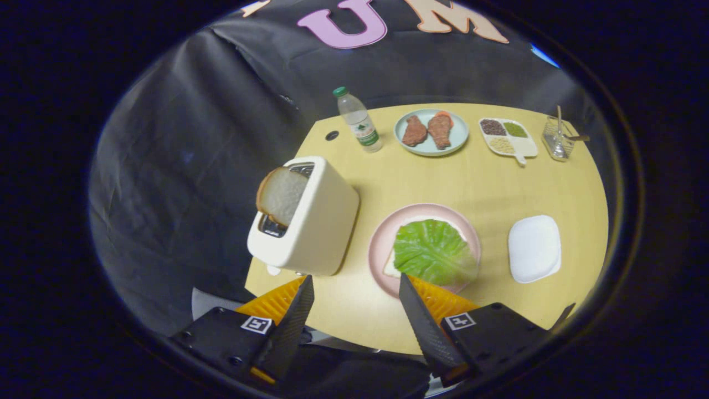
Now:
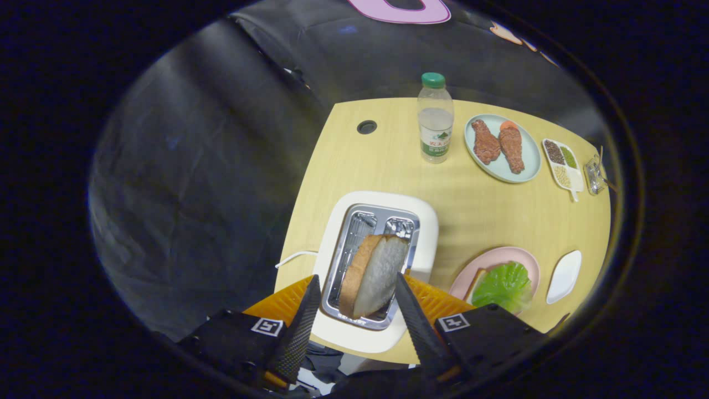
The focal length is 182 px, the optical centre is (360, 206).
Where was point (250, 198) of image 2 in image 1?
[249, 193]
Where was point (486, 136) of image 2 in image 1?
[416, 125]
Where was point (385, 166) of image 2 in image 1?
[338, 160]
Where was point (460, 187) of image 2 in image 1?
[389, 165]
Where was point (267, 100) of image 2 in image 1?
[264, 120]
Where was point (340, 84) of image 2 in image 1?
[317, 106]
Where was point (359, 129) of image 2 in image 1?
[327, 138]
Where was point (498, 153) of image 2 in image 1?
[424, 136]
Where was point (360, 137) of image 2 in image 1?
[327, 143]
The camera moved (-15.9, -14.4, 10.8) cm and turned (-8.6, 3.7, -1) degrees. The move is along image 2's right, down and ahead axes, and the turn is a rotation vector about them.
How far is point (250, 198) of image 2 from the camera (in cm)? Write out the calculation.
Match in image 1: (249, 193)
Lens distortion: too large to triangulate
Estimated depth ≈ 54.0 cm
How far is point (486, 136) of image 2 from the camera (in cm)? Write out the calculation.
Match in image 1: (416, 125)
Lens distortion: too large to triangulate
Estimated depth ≈ 32.6 cm
